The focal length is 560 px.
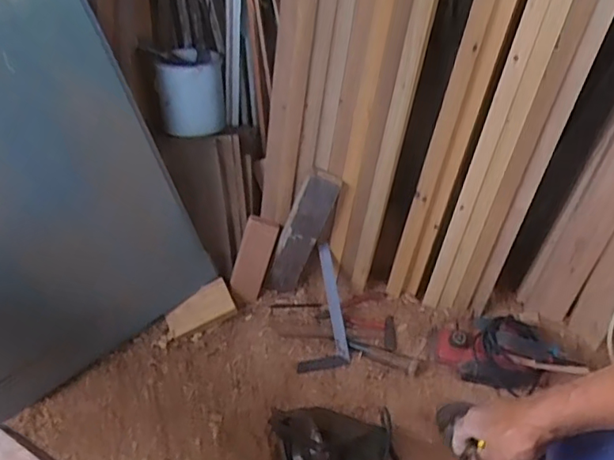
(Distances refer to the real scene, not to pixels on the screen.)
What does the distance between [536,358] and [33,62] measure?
1.184 meters

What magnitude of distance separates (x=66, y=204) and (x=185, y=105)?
393 mm

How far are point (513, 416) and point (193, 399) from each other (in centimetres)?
87.7

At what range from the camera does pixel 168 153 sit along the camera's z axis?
1.350 metres

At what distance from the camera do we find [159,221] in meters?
1.281

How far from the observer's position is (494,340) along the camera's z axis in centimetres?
124.3

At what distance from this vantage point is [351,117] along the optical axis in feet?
3.810

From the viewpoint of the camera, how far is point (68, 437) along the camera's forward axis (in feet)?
3.920

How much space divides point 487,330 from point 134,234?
2.720ft

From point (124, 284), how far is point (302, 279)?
428mm

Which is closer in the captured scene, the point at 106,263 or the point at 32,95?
the point at 32,95

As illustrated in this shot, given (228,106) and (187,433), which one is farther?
(228,106)

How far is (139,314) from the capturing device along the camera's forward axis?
4.367 feet

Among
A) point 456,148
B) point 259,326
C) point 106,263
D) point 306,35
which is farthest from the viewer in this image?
point 259,326

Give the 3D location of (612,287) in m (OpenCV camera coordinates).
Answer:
(0.725, 0.136, 1.324)

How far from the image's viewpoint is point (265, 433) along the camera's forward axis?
4.073ft

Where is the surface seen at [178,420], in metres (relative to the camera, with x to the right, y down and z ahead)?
(-0.289, 0.428, 1.255)

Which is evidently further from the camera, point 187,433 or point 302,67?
point 187,433

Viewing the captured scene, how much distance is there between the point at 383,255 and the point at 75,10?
107.8cm

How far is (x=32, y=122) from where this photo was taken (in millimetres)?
1070

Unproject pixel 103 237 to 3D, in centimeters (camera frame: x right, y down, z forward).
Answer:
(-45.1, 1.7, 123.7)

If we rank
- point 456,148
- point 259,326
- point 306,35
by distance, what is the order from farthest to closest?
point 259,326 → point 456,148 → point 306,35

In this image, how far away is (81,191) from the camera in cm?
117.3
